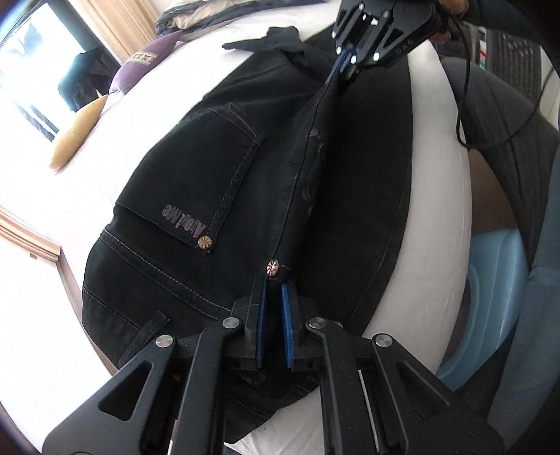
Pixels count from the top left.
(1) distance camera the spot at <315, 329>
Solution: 3.0 inches
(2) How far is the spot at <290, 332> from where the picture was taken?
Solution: 3.0 inches
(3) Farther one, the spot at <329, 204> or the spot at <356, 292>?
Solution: the spot at <329, 204>
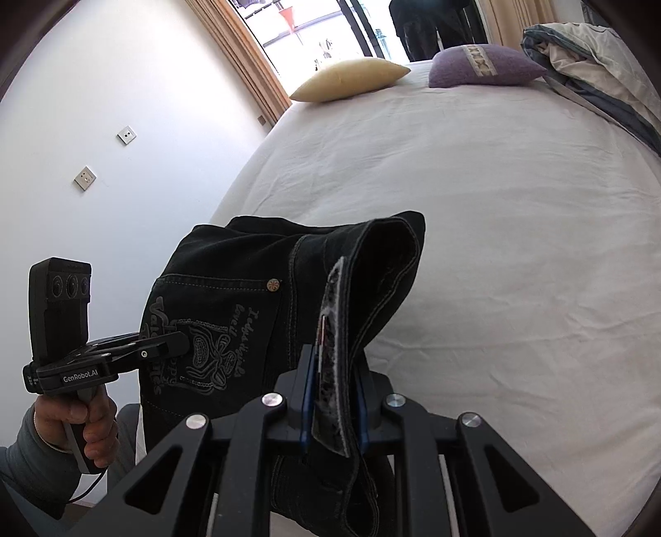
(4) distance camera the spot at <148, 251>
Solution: 38.4 inches
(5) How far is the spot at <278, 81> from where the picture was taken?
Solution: 63.7 inches
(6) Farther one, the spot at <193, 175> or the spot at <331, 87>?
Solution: the spot at <193, 175>
